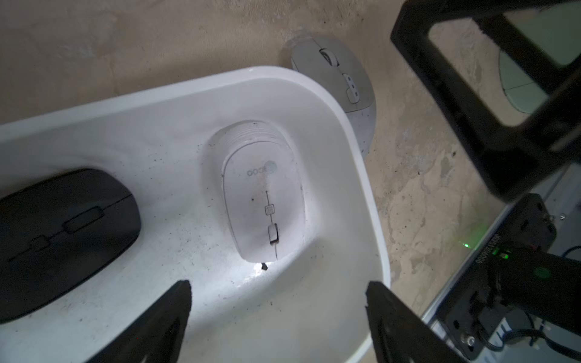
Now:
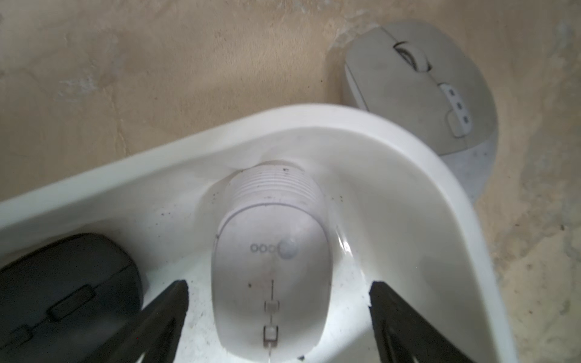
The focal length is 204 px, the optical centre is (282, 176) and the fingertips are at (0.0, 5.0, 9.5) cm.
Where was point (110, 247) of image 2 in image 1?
[114, 180]
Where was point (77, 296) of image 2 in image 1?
[87, 215]
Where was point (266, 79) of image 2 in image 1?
[237, 64]
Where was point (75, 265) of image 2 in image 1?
[85, 191]
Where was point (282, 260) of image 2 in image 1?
[269, 175]
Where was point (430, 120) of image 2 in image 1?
[338, 92]
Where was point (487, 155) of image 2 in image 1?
[369, 116]
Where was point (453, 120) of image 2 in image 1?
[350, 93]
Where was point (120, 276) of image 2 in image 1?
[123, 202]
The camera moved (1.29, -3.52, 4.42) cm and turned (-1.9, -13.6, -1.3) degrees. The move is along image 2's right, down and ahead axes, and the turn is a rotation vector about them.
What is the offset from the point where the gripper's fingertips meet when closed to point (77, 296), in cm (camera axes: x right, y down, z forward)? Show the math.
Match in image 1: (87, 215)
Lens distortion: small
With the camera's turn undone = (87, 215) rotated by (1.9, 13.6, 1.3) degrees = (164, 199)
Disparity in y = 199 − 296 = -97 px
Pixels from centre = 199 − 176 = 23 px
Depth = (focal length × move down − pixels from centre × move ahead) ÷ disparity = (204 × (-3.52) − 23 × 4.42) ÷ (-97) = (-718.08 − 101.66) ÷ (-97) = -819.74 ÷ (-97) = 8.5 cm
Right of the camera ≈ -8.6 cm
Down from the camera ≈ 4.7 cm
Offset = (right, down, depth) − fingertips = (-8.6, 4.7, 8.5) − (0.0, 5.0, 9.5) = (-8.6, -0.3, -1.0) cm
Between the fingers? no
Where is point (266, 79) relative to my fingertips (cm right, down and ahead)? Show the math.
Match in image 1: (237, 64)
Lens distortion: small
With the camera's turn undone = (237, 64) rotated by (1.9, 13.6, 1.3) degrees = (288, 57)
Disparity in x = 288 − 266 = 22 px
Pixels from centre = 288 − 282 = 6 px
Depth = (focal length × move right − pixels from centre × move ahead) ÷ disparity = (204 × 1.29 − 6 × 4.42) ÷ 22 = (263.16 − 26.52) ÷ 22 = 236.64 ÷ 22 = 10.8 cm
Right of the camera ≈ -0.8 cm
Down from the camera ≈ -4.8 cm
Offset = (right, down, depth) − fingertips = (-0.8, -4.8, 10.8) − (0.0, 5.0, 9.5) = (-0.8, -9.8, 1.3) cm
Between the fingers? no
